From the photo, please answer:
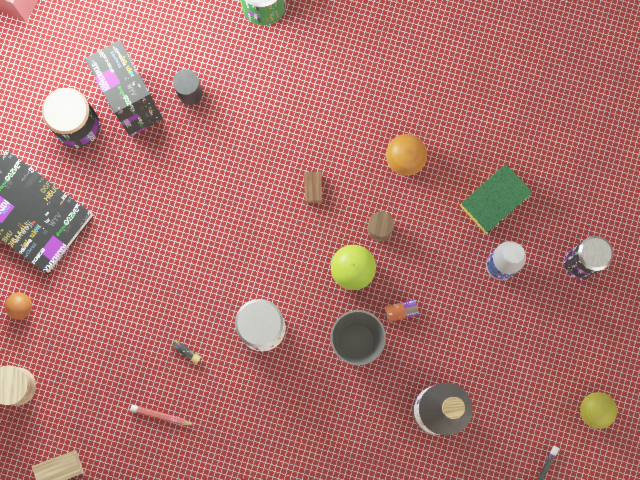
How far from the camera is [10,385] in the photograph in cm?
210.7

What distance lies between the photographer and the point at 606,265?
2.060m

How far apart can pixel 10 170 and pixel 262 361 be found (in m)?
0.509

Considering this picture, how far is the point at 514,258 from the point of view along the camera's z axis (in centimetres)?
204.1

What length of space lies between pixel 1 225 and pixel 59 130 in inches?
7.56

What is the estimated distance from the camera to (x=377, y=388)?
2.168 metres

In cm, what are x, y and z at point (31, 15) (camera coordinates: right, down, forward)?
(-47.7, -37.2, 225.3)

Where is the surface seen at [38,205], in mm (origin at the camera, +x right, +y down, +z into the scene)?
(-451, -55, 2183)

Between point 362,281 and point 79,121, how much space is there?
0.506 m

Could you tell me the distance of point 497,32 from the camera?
2247 millimetres

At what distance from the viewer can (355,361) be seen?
2.111 metres

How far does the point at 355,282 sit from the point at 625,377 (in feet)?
1.504

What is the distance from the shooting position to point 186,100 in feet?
7.220

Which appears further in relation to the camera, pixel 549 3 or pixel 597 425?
pixel 549 3

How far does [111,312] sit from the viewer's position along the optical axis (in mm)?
2186
